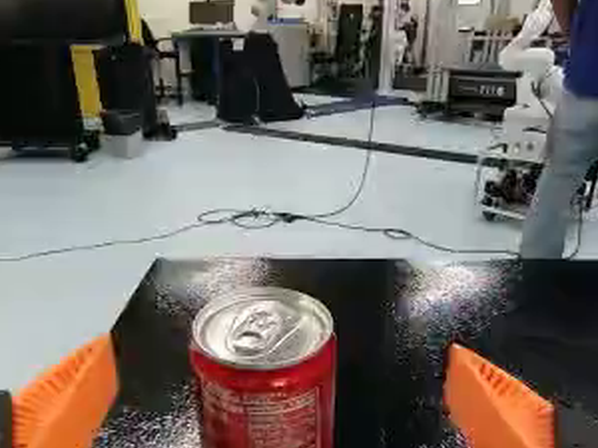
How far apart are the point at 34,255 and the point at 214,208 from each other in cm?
106.6

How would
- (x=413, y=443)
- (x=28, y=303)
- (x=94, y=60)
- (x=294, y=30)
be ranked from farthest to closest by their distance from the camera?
(x=294, y=30), (x=94, y=60), (x=28, y=303), (x=413, y=443)

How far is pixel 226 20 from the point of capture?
6.75 metres

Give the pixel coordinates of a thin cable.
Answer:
(130, 241)

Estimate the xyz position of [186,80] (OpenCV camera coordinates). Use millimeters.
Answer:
(-1752, -2182, 7475)

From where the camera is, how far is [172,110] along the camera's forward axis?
6.48 m

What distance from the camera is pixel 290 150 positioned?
4.44 meters

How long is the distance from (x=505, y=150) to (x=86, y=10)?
302.6 cm

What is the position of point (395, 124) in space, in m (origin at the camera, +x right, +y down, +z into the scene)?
(1.088, -1.112, 5.566)

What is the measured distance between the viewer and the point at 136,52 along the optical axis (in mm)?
4342

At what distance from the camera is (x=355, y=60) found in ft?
25.59

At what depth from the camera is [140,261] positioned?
2.27 metres

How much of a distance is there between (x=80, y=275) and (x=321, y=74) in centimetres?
678.0

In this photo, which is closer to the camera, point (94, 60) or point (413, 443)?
point (413, 443)

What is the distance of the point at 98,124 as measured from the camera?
4696 millimetres

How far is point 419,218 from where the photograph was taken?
9.402 ft

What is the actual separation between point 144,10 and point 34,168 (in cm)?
363.0

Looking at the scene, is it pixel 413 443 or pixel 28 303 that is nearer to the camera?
pixel 413 443
